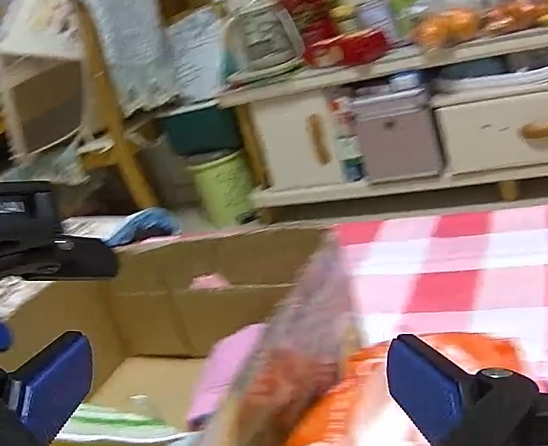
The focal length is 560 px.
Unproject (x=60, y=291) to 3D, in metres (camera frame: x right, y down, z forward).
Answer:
(-0.154, 0.050, 0.398)

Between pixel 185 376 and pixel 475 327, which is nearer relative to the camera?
pixel 475 327

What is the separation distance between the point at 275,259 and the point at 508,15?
105.9 cm

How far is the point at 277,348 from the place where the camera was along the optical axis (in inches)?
9.90

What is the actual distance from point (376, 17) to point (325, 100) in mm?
252

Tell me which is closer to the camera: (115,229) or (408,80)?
(115,229)

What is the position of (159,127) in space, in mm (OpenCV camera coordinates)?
(-359, -300, 1773)

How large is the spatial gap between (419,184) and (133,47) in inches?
34.84

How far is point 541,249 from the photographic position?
40.0 centimetres

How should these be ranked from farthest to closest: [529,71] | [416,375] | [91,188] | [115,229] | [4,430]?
[91,188], [529,71], [115,229], [416,375], [4,430]

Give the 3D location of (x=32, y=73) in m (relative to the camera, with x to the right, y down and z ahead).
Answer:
(-0.673, -0.417, 1.480)

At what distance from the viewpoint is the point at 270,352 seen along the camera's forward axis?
0.811 feet

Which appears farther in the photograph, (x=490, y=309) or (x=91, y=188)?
(x=91, y=188)

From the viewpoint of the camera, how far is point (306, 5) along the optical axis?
151.9cm

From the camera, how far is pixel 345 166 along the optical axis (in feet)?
4.854

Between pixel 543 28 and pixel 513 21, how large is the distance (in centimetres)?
7.1

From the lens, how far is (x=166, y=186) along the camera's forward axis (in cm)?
201.3

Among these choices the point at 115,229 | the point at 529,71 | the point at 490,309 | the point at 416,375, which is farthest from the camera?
the point at 529,71

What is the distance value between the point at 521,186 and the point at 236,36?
2.878 ft

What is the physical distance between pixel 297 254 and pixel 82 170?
1476mm

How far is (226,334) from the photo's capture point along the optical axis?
0.404m

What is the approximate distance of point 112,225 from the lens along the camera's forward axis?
772 mm

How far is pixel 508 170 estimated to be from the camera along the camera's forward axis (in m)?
1.266
